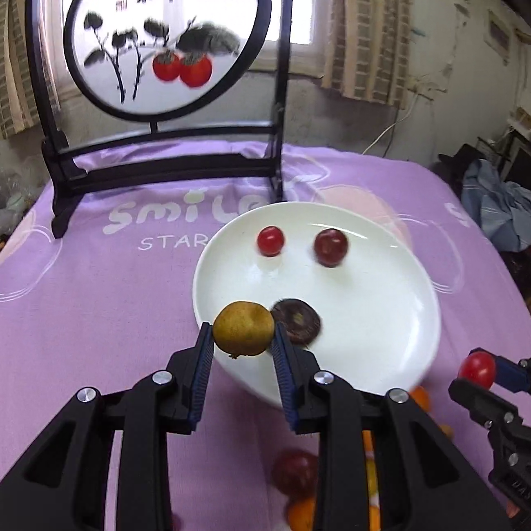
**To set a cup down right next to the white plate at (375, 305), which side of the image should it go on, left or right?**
Right.

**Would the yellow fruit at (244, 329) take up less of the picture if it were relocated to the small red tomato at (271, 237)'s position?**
Yes.

